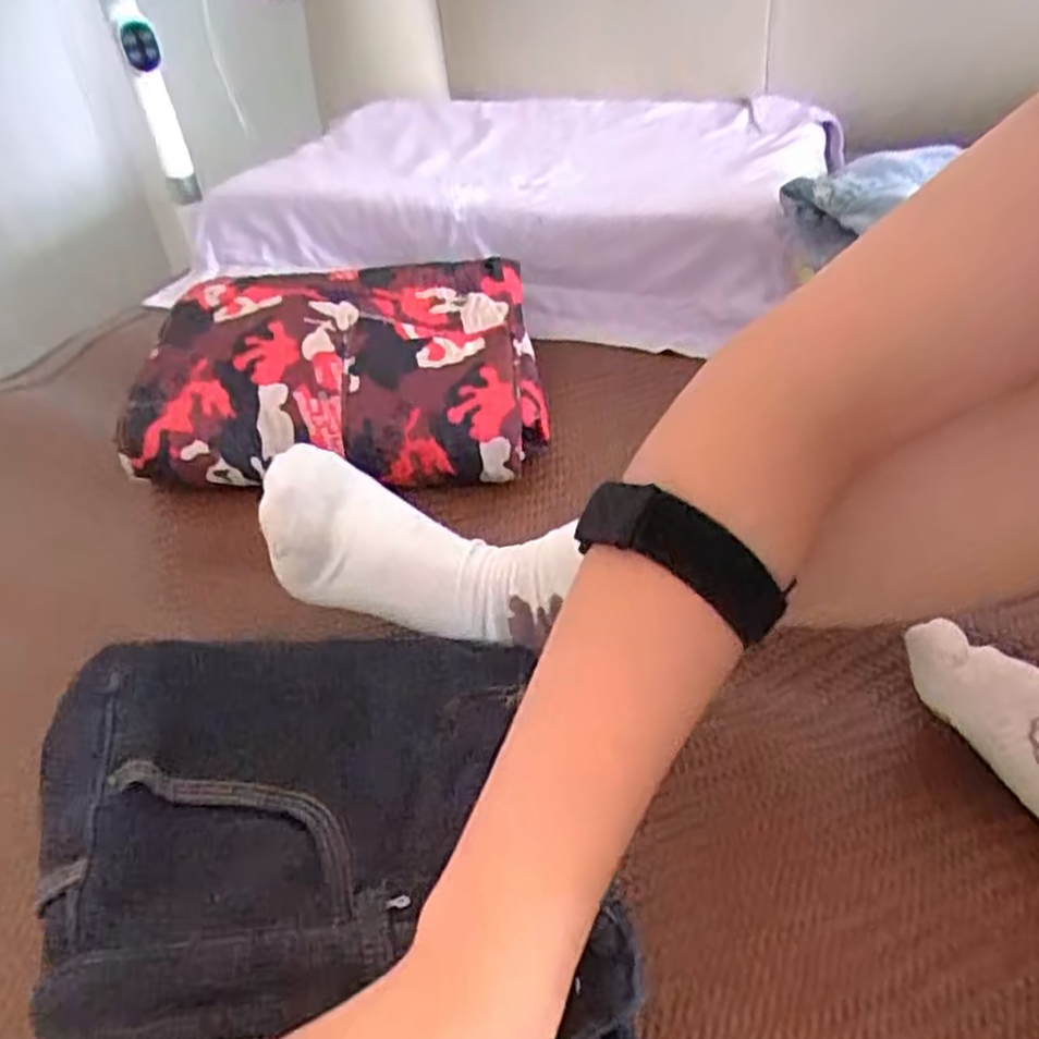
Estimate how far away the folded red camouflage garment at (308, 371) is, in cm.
68.5
